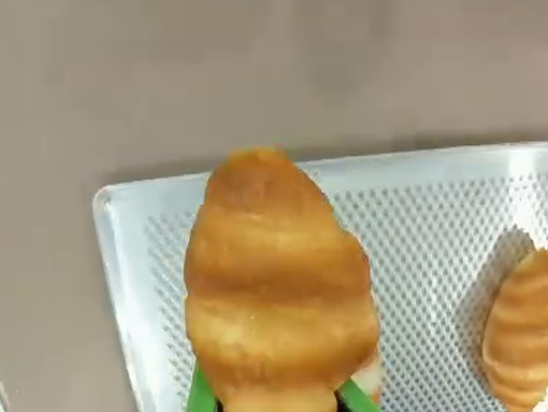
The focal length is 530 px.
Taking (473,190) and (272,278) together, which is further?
(473,190)

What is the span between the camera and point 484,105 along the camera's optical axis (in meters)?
0.343

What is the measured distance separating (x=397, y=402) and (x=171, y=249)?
0.712 ft

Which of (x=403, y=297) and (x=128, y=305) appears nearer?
(x=128, y=305)

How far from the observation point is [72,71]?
0.308m

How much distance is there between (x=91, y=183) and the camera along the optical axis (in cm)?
32.8

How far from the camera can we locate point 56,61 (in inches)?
12.01

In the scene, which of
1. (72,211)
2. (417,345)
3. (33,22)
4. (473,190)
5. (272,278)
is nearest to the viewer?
(272,278)

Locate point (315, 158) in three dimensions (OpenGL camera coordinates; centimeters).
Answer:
(2.6, 3.1, -34.0)

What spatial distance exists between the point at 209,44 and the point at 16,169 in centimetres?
14.7

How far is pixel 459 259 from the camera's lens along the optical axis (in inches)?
14.58

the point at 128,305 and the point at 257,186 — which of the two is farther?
the point at 128,305

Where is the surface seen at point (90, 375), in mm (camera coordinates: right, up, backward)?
(-137, -124, -365)

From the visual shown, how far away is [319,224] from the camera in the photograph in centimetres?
11.8

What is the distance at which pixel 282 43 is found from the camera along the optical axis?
31.8 cm

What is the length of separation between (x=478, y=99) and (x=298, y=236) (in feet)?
0.900

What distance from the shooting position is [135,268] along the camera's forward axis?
344mm

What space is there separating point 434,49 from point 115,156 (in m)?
0.216

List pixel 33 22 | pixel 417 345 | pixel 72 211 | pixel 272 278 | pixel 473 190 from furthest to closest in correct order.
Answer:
pixel 417 345, pixel 473 190, pixel 72 211, pixel 33 22, pixel 272 278

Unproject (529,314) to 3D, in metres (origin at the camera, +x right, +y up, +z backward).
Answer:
(0.186, -0.076, -0.351)

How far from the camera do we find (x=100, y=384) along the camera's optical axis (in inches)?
14.48

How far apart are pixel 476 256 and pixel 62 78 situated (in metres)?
0.310

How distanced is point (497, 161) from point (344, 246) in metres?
0.275
